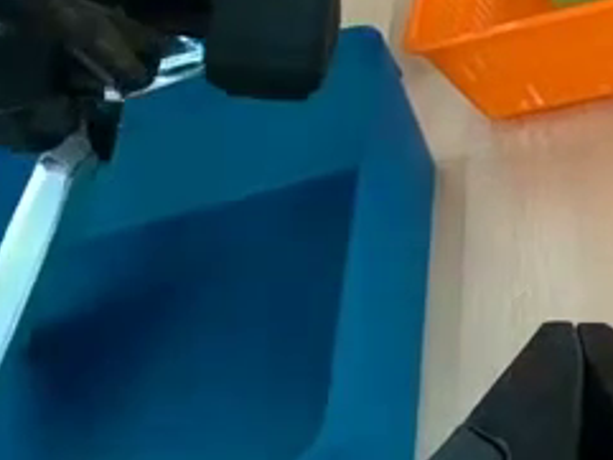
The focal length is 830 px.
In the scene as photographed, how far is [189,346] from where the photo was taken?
368mm

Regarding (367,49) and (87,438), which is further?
(87,438)

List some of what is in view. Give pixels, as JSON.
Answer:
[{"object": "card", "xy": [1, 303]}]

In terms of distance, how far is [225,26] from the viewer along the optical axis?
0.915ft

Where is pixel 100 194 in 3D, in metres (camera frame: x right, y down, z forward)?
(-0.097, -0.017, 0.428)

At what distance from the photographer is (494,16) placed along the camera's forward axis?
15.43 inches

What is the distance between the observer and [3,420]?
1.310ft

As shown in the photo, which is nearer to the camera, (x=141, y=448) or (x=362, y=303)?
(x=362, y=303)

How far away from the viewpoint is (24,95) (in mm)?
236

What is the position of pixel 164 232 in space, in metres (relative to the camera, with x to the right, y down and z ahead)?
(-0.067, 0.001, 0.425)

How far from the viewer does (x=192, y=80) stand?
36.4cm

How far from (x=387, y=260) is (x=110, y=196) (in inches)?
7.55

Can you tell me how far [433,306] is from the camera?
0.312m

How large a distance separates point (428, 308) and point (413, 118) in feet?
0.257

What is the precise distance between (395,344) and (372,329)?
0.060 feet

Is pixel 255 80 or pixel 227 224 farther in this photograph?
pixel 227 224

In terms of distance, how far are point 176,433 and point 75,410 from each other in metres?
0.061

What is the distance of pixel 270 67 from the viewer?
0.276 metres
